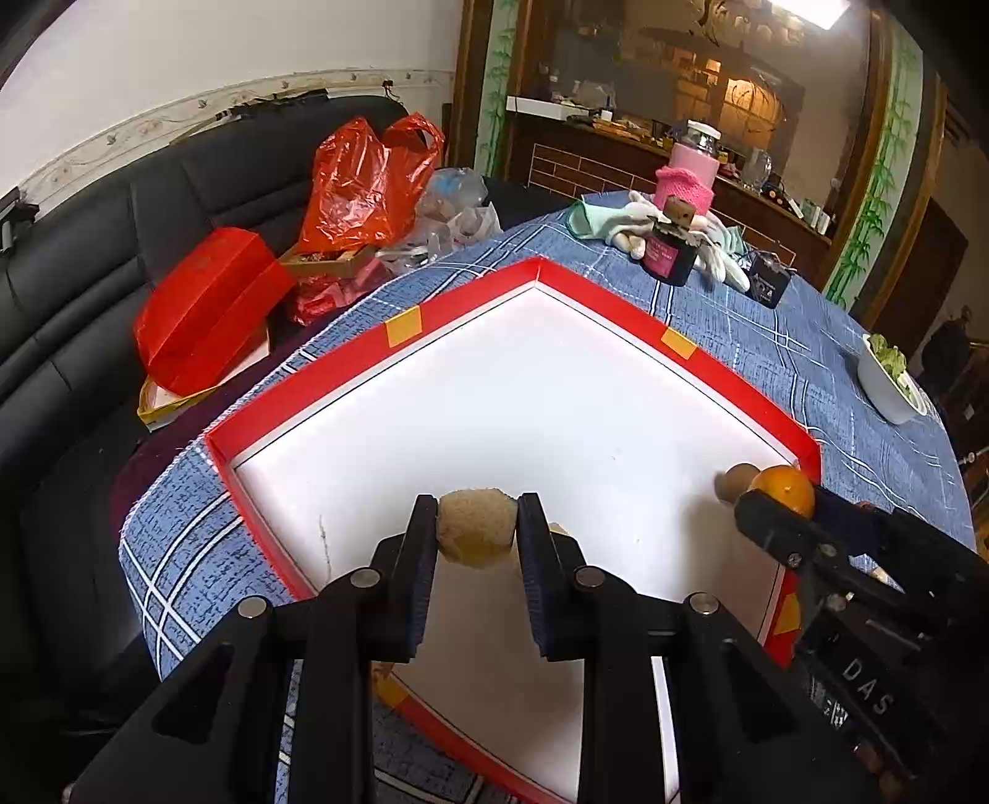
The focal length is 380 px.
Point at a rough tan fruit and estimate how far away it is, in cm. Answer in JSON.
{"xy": [475, 526], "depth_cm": 11.1}
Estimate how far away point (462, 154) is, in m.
1.397
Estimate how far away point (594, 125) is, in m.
0.958
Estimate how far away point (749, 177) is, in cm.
80.8
